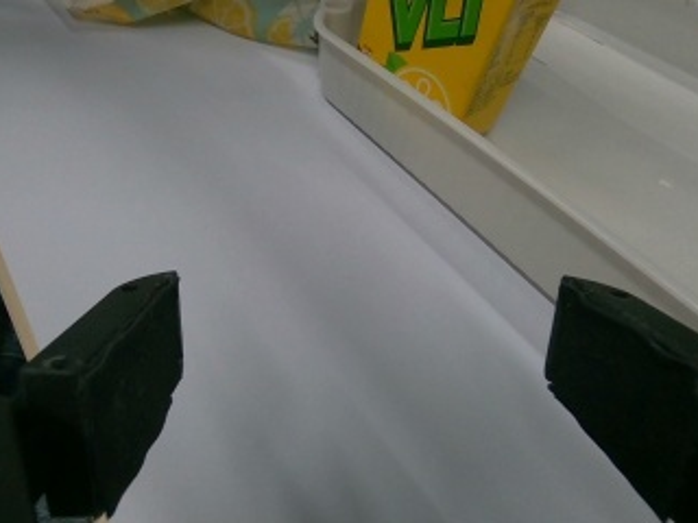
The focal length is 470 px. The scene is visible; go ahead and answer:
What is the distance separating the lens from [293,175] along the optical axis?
0.687 ft

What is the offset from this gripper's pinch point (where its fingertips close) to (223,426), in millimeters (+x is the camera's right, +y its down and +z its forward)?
(-39, 41, 27)

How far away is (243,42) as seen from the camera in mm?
277

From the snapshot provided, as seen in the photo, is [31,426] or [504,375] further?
[504,375]

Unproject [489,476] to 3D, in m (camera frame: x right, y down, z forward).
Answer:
(0.040, 0.062, 0.138)

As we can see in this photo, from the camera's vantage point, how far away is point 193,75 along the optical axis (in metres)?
0.252

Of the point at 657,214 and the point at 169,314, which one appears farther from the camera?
the point at 657,214

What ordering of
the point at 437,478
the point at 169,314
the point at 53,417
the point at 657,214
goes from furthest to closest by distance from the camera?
the point at 657,214
the point at 437,478
the point at 169,314
the point at 53,417

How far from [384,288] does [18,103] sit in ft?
0.680

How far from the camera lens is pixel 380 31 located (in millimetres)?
208

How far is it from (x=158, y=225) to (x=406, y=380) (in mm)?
113

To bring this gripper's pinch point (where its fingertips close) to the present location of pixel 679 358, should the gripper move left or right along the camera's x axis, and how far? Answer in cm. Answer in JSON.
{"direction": "right", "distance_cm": 4.7}

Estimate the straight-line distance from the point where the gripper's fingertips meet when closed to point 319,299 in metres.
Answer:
0.059

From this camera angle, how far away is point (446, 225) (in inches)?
7.80

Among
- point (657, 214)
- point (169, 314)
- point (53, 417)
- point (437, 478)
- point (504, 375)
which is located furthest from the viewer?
point (657, 214)

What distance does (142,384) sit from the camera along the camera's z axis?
74mm

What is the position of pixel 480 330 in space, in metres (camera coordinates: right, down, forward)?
(0.046, 0.024, 0.169)

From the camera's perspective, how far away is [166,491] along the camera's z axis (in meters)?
0.127

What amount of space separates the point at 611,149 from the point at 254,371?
203 millimetres

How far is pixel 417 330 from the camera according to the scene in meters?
0.166

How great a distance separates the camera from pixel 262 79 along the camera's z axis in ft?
0.834

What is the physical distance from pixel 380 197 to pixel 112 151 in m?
0.124

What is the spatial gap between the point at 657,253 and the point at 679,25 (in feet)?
0.544

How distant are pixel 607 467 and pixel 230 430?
0.112 metres

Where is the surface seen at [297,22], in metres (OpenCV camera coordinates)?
(-0.029, -0.133, 0.261)

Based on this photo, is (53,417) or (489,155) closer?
(53,417)

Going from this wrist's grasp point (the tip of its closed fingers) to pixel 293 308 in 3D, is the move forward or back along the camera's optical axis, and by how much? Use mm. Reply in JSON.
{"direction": "forward", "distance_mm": 55}
